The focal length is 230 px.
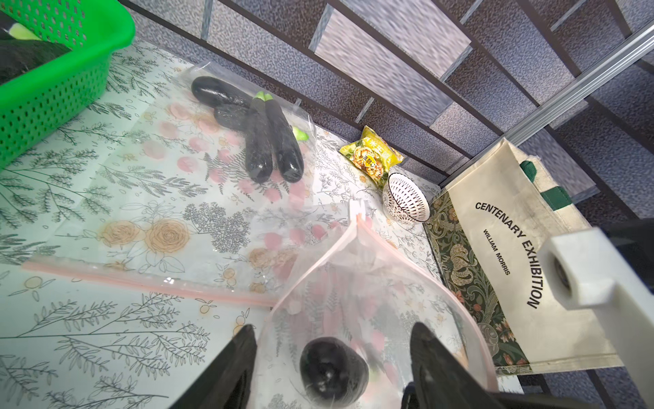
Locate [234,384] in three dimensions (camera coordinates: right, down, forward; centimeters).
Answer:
(-3.1, 5.5, 7.5)

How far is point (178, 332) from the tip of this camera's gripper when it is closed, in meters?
0.204

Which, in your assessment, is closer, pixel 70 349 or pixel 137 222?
pixel 70 349

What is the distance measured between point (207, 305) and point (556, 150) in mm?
781

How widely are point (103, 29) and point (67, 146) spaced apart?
0.135m

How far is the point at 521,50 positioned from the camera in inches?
19.25

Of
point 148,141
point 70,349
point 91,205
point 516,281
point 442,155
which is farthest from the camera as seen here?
point 442,155

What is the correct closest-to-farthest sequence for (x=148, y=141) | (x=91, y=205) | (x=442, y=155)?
(x=91, y=205) < (x=148, y=141) < (x=442, y=155)

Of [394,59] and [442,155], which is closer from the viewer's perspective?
[394,59]

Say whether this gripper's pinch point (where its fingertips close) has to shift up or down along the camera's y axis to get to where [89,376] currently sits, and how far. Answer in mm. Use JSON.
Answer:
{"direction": "down", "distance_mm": 76}

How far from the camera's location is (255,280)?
28.4cm

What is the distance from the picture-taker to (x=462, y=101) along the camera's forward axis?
1.867ft

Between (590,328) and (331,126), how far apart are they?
560 millimetres

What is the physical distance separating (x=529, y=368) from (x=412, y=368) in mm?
412

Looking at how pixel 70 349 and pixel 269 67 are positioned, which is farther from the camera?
pixel 269 67

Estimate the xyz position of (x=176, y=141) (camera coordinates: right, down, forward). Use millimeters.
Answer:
(-218, -81, 326)

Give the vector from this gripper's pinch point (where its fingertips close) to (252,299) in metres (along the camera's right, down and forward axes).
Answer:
(-0.091, 0.056, 0.175)

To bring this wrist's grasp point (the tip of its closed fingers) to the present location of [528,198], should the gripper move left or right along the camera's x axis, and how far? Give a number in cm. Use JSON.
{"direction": "right", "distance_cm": 32.0}

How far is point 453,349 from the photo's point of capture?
0.388 m

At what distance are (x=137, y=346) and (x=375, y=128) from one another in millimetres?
581

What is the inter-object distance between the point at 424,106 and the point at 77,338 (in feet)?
2.195

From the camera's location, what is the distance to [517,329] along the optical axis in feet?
1.204

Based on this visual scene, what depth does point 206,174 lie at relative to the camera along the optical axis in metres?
0.325

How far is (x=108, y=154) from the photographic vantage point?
0.882 feet

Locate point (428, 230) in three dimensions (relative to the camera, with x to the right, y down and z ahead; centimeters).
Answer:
(23.5, 6.2, 55.1)

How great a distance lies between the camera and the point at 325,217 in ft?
1.319

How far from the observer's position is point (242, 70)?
476 mm
